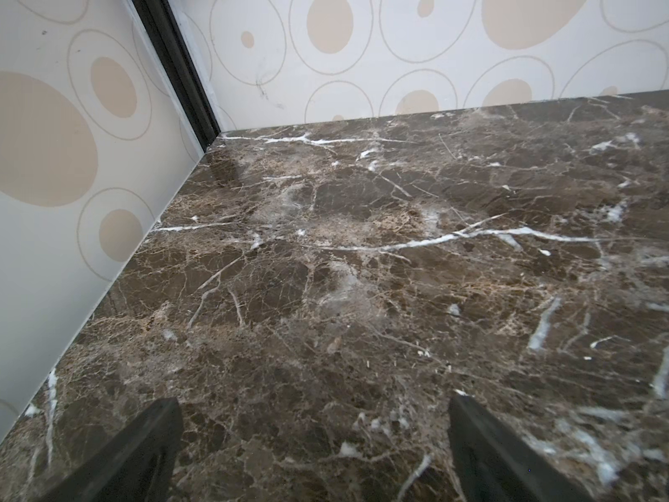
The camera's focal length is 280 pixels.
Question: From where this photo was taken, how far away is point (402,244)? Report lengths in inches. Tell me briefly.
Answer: The distance between the lens and point (402,244) is 9.3 inches.

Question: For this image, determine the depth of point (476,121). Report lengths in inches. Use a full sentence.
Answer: Relative to the camera, point (476,121) sits at a depth of 13.5 inches.

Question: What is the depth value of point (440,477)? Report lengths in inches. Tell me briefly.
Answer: The picture puts point (440,477) at a depth of 5.6 inches.

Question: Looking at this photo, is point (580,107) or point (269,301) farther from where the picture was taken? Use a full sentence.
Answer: In terms of distance to the camera, between point (580,107) and point (269,301) the larger belongs to point (580,107).

